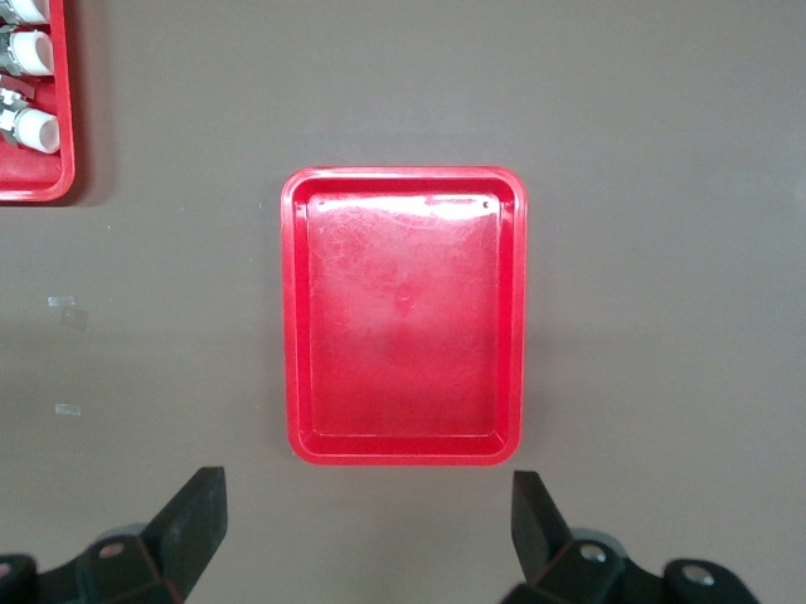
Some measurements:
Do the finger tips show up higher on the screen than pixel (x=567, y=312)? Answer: No.
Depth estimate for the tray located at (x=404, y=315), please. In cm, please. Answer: 56.4 cm.
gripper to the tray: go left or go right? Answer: Right.
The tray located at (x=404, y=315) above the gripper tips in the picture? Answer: Yes.
